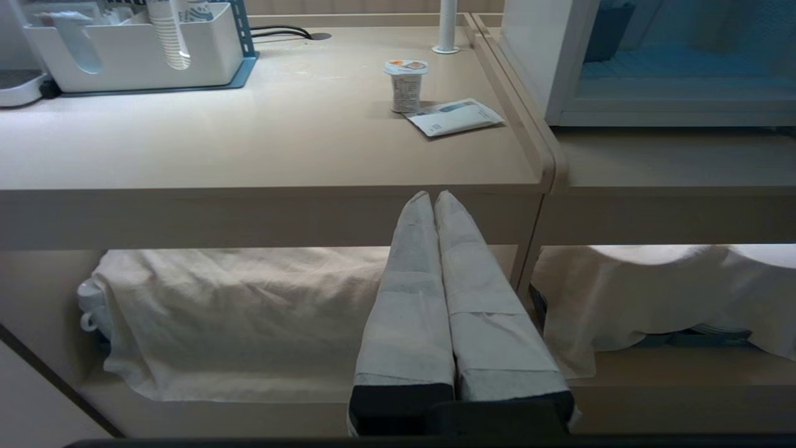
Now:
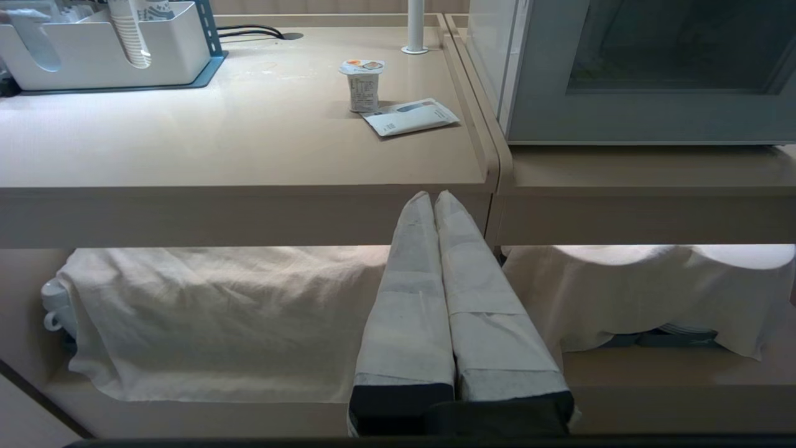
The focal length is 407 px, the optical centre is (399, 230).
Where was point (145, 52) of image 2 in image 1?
[184, 53]
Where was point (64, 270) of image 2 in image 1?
[99, 271]
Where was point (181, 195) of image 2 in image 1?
[235, 197]
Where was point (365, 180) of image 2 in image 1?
[419, 180]
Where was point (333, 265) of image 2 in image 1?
[367, 265]
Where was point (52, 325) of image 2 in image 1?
[88, 325]
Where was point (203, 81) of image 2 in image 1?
[239, 82]
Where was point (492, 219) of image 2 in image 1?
[541, 220]
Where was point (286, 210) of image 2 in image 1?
[338, 210]
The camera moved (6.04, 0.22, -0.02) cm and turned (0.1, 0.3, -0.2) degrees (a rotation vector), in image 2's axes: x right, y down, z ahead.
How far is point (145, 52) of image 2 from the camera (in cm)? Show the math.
Match in image 1: (184, 53)
Lens distortion: small
Without the rotation = (184, 53) rotated by (-0.1, -0.3, 0.2) degrees = (182, 53)
Disparity in x = 182 - 145 = 37 px
Pixels from centre = 182 - 399 = -217 px
Depth = (focal length × move right - pixels from centre × move ahead) / disparity = (407 × 6.04 - (-217) × (-0.02)) / 37 = (2458.28 - 4.34) / 37 = 2453.94 / 37 = 66.3 cm
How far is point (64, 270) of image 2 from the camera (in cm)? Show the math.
Match in image 1: (99, 271)
Lens distortion: small
Without the rotation = (99, 271) rotated by (-0.1, -0.3, 0.2) degrees = (96, 271)
Disparity in x = 96 - 64 = 32 px
Pixels from centre = 96 - 399 = -303 px
Depth = (focal length × move right - pixels from centre × move ahead) / disparity = (407 × 6.04 - (-303) × (-0.02)) / 32 = (2458.28 - 6.06) / 32 = 2452.22 / 32 = 76.6 cm
